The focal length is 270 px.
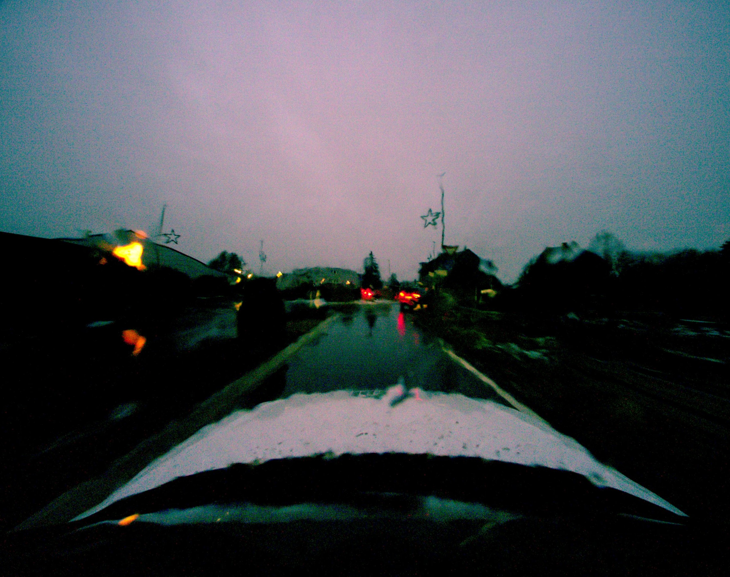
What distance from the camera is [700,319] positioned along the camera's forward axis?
14686 mm

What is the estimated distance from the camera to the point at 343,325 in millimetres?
24762

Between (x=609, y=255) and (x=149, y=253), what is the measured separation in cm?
4701

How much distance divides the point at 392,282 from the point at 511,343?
56255 millimetres

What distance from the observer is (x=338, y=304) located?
24.4m

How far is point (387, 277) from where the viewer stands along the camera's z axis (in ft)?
211

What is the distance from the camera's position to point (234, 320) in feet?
22.3

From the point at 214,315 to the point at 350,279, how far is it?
42651 mm

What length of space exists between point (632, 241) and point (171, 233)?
35.3 meters

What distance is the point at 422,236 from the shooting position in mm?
14944

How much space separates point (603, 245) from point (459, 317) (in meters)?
15.7

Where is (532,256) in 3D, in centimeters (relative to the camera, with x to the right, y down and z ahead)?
(2227, -412, 3758)

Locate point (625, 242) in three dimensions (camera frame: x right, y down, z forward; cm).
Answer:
(1760, -302, 1881)

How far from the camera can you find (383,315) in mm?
30516

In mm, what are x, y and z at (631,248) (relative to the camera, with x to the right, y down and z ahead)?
(17962, -2567, 18747)

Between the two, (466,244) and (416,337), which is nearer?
(416,337)

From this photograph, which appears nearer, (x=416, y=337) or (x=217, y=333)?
(x=217, y=333)

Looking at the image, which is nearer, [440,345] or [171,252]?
[440,345]

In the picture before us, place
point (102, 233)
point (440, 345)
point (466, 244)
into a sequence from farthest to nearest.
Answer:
1. point (102, 233)
2. point (466, 244)
3. point (440, 345)

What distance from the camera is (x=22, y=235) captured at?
8.85 m

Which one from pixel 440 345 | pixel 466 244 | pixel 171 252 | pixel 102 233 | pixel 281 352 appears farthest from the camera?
pixel 171 252

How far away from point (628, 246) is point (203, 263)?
46.7 m

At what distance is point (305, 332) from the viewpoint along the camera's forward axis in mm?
8750
